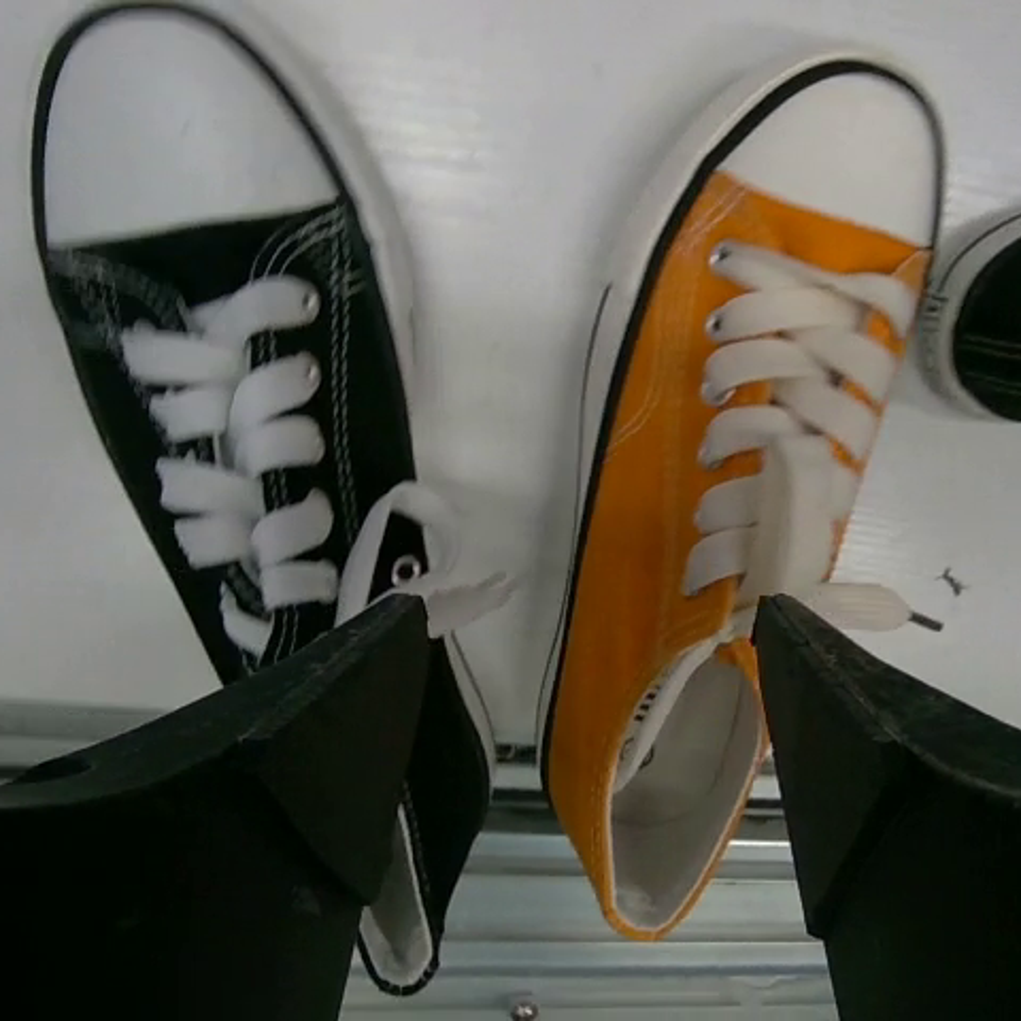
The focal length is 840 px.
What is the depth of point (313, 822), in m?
0.101
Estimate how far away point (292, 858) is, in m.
0.095
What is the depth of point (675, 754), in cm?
23.8
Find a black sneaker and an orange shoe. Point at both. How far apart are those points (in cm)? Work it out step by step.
Black sneaker: at (222, 239), depth ≈ 19.0 cm
Orange shoe: at (760, 298), depth ≈ 21.2 cm
Gap across the image ≈ 12.8 cm
Depth gap = 21.2 - 19.0 = 2.2 cm
Distance = √(gap across the image² + depth gap²) = √(12.8² + 2.2²) = 13.0 cm
